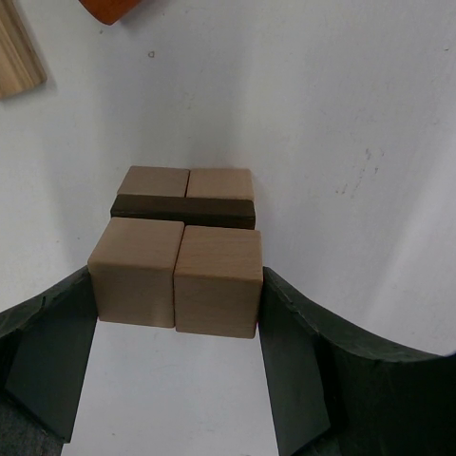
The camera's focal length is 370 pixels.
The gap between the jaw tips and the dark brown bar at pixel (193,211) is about 2.5 cm.
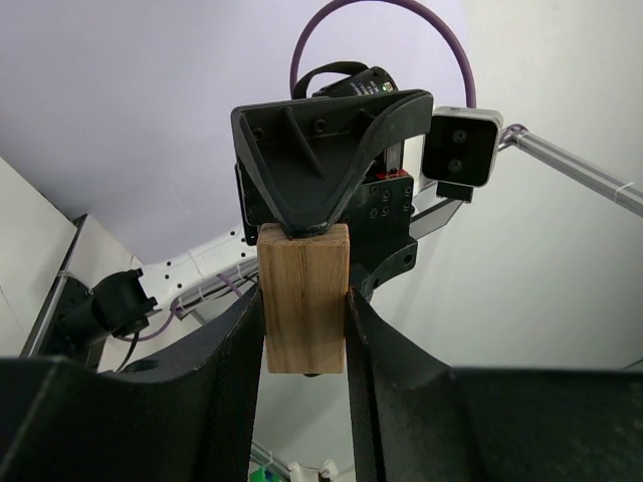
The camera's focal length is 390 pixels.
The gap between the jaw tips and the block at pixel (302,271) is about 1.7 cm.
